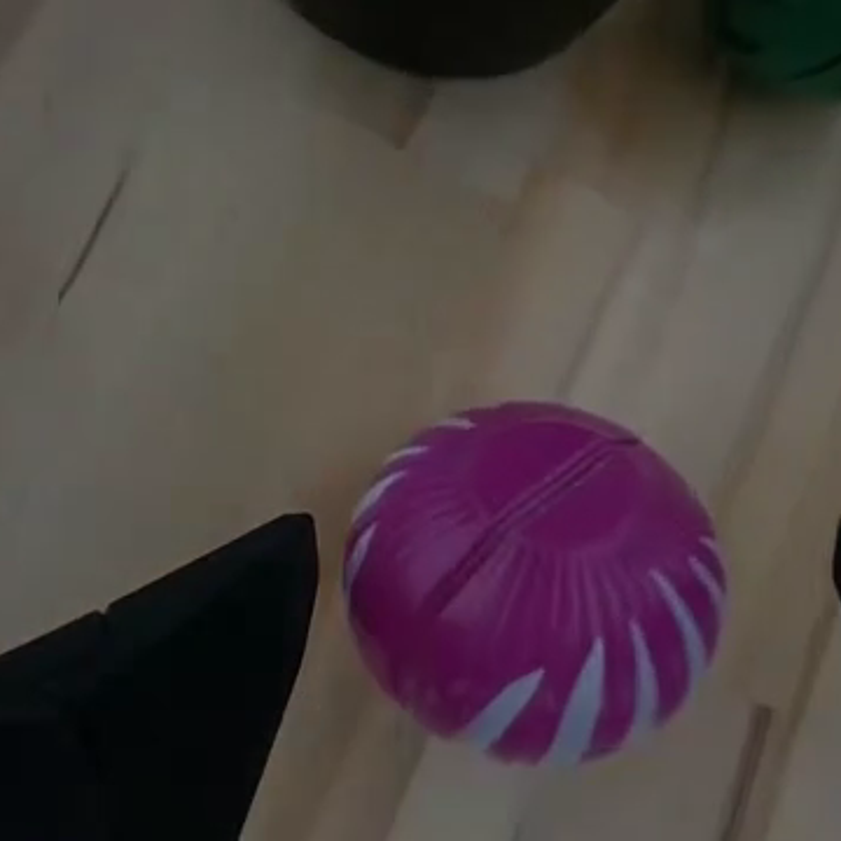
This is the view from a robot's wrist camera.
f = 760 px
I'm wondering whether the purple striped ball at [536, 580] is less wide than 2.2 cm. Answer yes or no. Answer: No
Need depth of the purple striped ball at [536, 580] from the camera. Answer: 9.5 cm
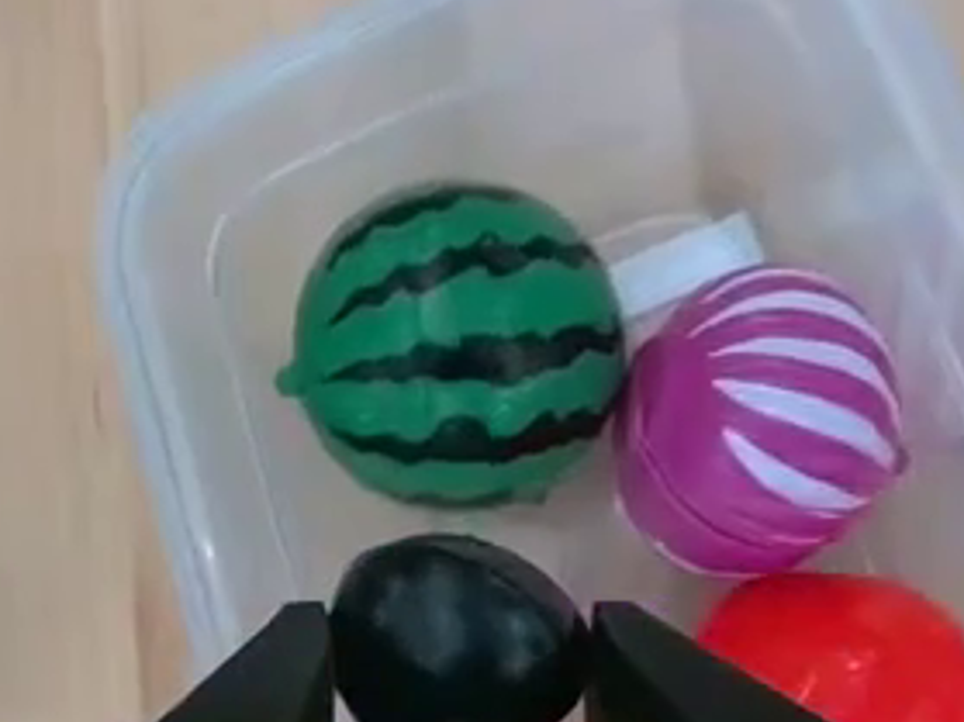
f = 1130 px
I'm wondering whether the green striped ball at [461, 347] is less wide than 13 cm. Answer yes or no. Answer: Yes
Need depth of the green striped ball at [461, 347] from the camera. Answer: 18.4 cm
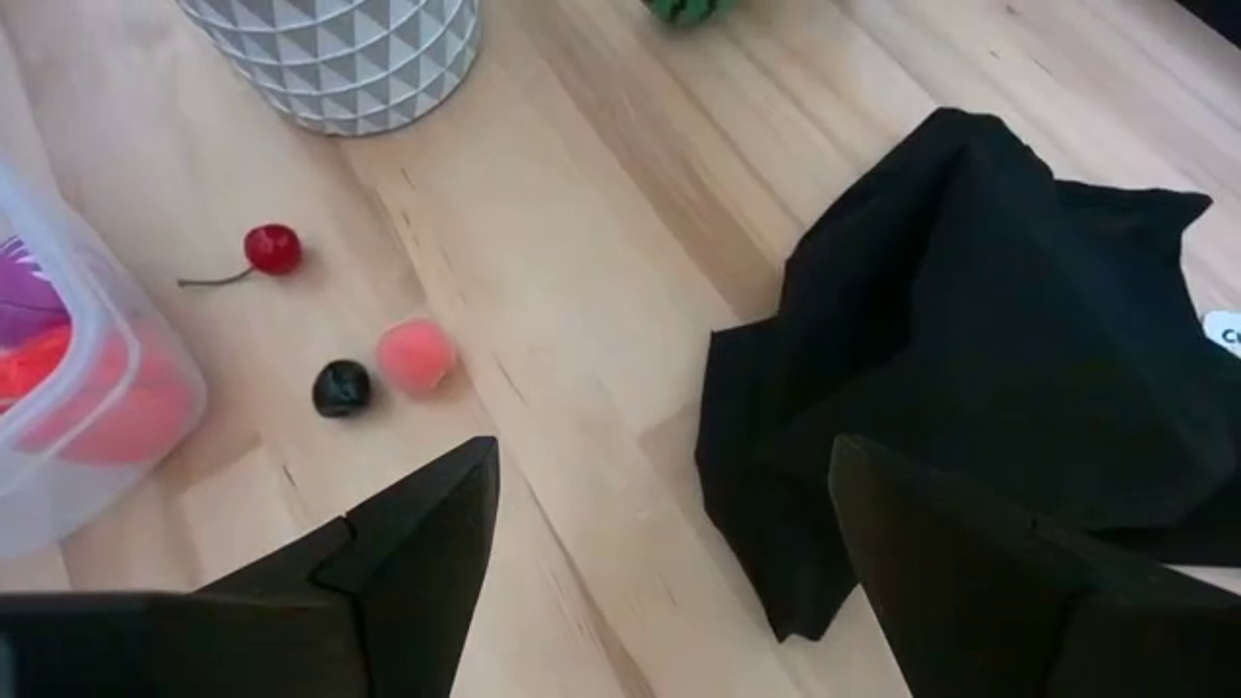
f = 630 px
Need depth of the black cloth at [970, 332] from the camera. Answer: 17.9 cm
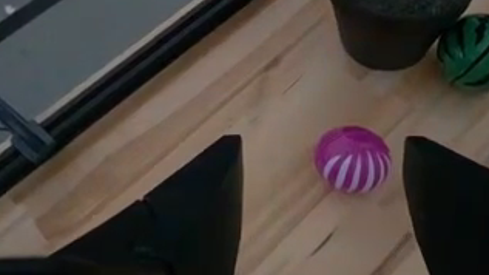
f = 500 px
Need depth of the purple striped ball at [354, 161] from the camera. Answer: 34.5 cm
